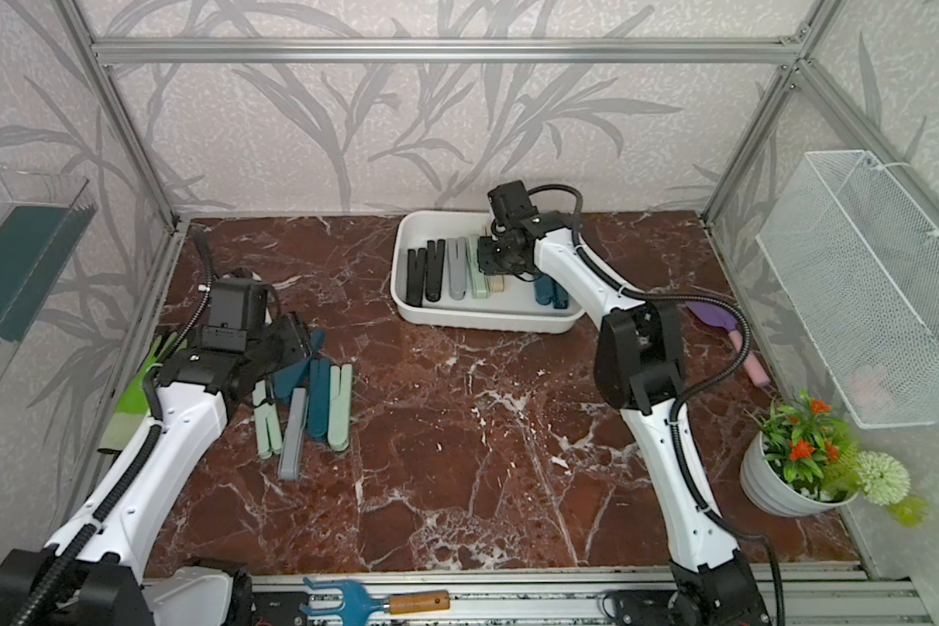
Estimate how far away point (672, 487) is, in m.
0.670
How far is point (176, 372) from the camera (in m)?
0.572
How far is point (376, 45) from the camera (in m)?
0.967
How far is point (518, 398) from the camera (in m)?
0.965
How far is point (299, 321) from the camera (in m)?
0.775
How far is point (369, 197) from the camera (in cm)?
124.1
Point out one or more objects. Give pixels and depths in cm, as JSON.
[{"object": "grey-blue pruning pliers", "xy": [457, 251], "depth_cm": 113.7}, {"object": "mint pruning pliers diagonal", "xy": [476, 283], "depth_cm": 107.6}, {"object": "purple pink silicone spatula", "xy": [710, 314], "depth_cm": 104.8}, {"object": "open teal pruning pliers", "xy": [315, 372], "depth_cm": 96.8}, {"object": "mint pruning pliers upright", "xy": [342, 380], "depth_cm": 95.7}, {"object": "grey pruning pliers", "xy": [290, 461], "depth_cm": 86.5}]
